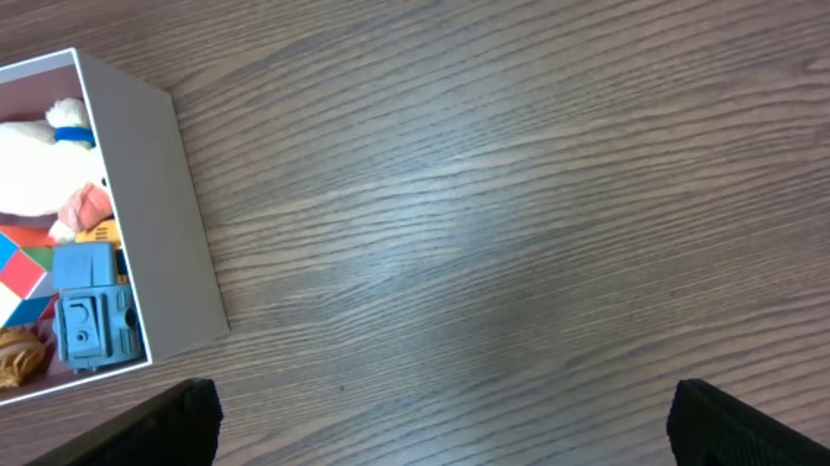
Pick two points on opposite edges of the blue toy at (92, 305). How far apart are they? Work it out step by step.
True size ≈ 7.7 cm
Endpoints: (81, 245), (103, 366)
Size in pixels = sqrt((103 - 81)^2 + (366 - 245)^2) = 123 px
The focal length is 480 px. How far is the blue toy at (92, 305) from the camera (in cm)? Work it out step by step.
Distance from the camera = focal length * true size / size in pixels = 480 * 7.7 / 123 = 30.0 cm
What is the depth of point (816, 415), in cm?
33.9
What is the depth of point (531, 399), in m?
0.349
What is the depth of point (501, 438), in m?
0.350
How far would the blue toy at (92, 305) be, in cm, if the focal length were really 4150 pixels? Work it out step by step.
Distance from the camera = focal length * true size / size in pixels = 4150 * 7.7 / 123 = 259.8 cm
